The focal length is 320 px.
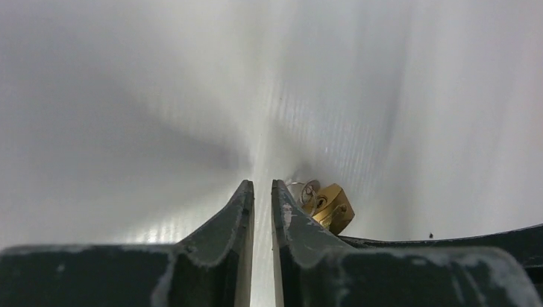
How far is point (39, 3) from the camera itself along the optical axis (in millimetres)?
100

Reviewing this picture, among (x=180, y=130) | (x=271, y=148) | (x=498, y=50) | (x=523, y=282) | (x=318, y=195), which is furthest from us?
(x=498, y=50)

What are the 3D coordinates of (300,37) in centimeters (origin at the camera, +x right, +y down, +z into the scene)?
(1.4, -5.8, 16.0)

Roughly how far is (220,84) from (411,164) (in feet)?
0.558

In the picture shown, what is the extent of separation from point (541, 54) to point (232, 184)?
1.243 ft

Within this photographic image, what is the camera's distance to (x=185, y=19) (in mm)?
127

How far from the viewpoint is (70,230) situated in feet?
0.398

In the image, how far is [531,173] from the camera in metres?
0.418

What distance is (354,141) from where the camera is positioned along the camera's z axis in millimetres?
202

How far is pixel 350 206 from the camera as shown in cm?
20.0

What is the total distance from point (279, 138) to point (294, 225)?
0.079 metres

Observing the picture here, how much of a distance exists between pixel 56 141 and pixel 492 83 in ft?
1.103

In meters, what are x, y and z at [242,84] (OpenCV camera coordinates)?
(-0.013, -0.032, 0.148)

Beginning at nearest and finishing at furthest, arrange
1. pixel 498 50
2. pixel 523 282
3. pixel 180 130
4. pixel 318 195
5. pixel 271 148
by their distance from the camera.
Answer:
pixel 523 282 → pixel 180 130 → pixel 271 148 → pixel 318 195 → pixel 498 50

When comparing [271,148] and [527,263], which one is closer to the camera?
[527,263]

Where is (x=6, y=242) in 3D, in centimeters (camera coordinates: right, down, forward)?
(-9.2, 3.1, 11.0)

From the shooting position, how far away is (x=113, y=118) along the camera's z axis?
0.395 feet

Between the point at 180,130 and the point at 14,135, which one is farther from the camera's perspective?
the point at 180,130

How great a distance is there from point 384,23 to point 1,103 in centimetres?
19.1

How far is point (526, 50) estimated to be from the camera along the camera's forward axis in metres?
0.320

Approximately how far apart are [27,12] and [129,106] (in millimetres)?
42

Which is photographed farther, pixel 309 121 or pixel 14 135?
pixel 309 121

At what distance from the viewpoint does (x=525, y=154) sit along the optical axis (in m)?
0.387
